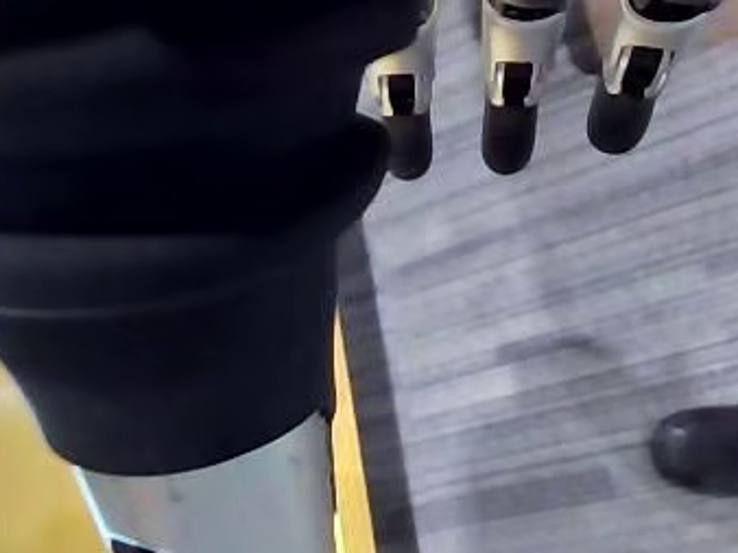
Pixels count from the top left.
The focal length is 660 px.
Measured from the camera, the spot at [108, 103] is 0.04 m away.
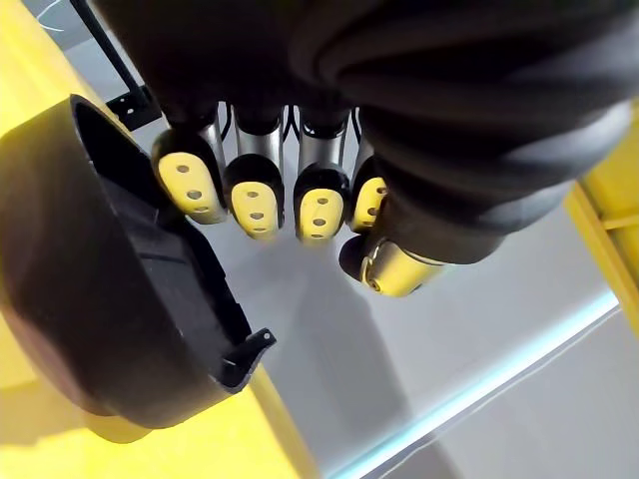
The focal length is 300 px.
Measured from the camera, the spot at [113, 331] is 0.09 m away.
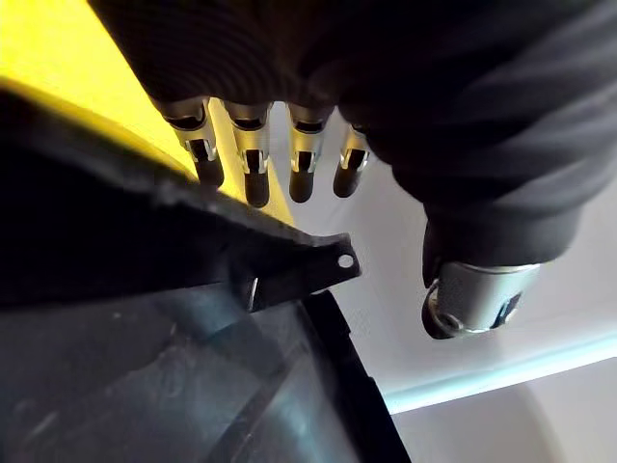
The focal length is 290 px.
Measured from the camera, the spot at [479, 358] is 0.60 m away.
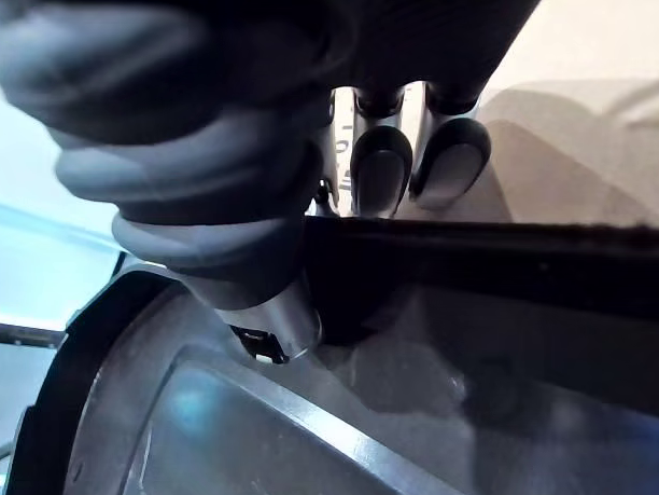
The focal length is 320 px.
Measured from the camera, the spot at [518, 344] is 0.09 m away.
